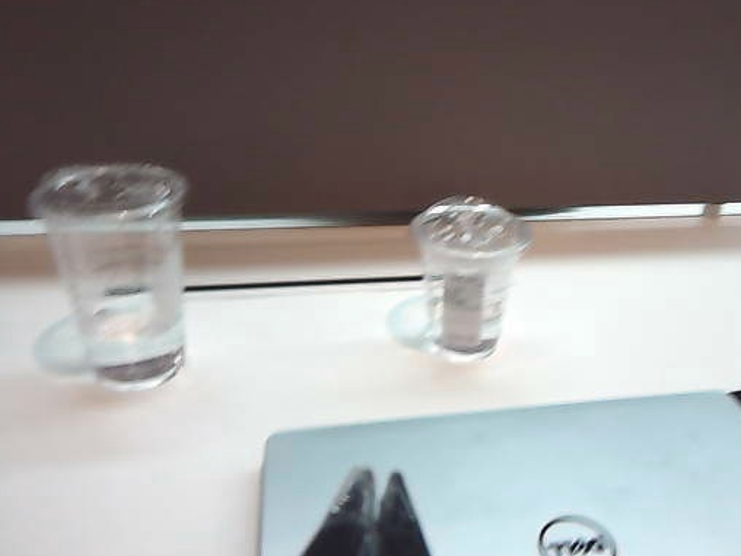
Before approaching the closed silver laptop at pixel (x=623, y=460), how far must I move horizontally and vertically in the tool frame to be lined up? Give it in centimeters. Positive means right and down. +11.9, +24.7
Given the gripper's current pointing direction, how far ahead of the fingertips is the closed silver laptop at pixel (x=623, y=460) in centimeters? 22.9
